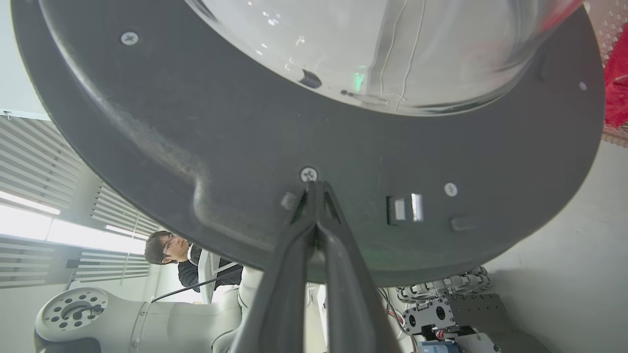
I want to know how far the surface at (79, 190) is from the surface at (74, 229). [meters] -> 0.5 m
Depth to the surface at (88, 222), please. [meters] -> 3.0 m
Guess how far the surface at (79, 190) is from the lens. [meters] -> 2.8 m
